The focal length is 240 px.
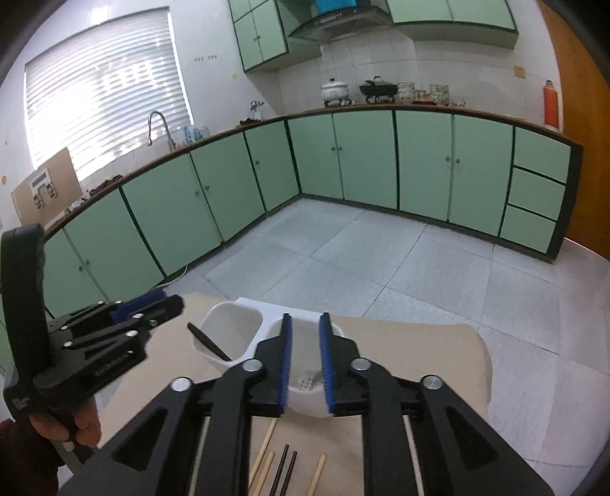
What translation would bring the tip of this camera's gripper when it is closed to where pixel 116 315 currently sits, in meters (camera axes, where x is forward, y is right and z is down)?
(0.016, -0.160, 0.011)

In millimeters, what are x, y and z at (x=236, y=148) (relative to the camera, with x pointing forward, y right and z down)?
(1478, -486, -785)

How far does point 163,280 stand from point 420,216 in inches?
71.25

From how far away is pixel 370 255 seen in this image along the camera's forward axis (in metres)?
1.284

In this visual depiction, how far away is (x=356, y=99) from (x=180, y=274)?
2045mm

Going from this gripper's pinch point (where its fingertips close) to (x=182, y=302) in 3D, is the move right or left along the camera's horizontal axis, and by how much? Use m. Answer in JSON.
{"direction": "left", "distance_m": 0.105}

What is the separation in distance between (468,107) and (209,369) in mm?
2026

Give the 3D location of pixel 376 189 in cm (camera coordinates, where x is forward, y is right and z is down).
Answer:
(156.6, 51.2, -50.6)

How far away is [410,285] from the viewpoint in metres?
1.044

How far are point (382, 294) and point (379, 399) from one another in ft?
3.440

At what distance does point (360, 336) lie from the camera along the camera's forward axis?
0.324 m

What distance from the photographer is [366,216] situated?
164.1 centimetres

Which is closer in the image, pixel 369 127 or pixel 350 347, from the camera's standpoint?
pixel 350 347

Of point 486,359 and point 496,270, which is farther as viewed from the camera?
point 496,270

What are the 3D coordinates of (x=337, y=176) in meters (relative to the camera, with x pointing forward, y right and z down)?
(1.736, 0.250, -0.653)

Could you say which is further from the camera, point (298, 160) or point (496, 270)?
point (298, 160)

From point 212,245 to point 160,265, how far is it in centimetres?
40.2

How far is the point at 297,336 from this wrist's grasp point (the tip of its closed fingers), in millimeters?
109

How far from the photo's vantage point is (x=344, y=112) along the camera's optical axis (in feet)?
4.421

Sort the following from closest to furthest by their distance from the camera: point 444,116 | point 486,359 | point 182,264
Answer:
point 486,359
point 444,116
point 182,264

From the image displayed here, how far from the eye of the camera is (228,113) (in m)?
1.811

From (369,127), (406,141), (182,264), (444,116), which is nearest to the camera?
(444,116)

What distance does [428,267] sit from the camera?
3.643 ft

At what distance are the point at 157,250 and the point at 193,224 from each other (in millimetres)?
302

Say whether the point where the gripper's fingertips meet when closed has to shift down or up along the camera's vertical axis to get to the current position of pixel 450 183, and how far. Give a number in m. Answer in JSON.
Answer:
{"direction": "up", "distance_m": 0.493}

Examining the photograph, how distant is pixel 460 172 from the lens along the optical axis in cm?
106.7

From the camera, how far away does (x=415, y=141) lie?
1.159m
